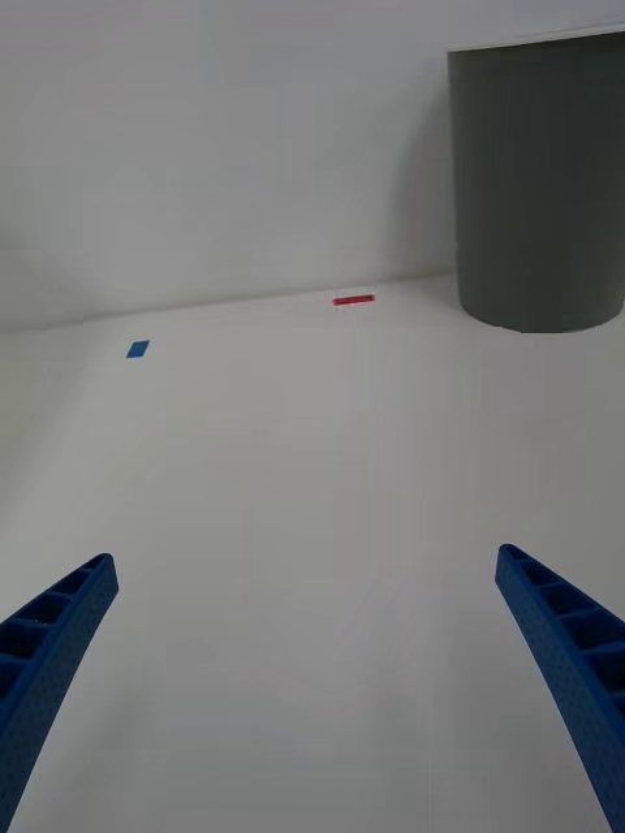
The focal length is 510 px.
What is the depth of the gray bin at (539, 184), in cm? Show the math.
Actual size ≈ 22.8 cm
Opposite edges: (536, 42), (536, 332)
Apparent size = 332 - 42 = 290 px
Distance from the camera = focal length * actual size / apparent size = 510 * 22.8 / 290 = 40.1 cm
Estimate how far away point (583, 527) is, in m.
0.288
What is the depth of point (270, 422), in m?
0.412
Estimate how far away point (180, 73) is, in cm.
49.0
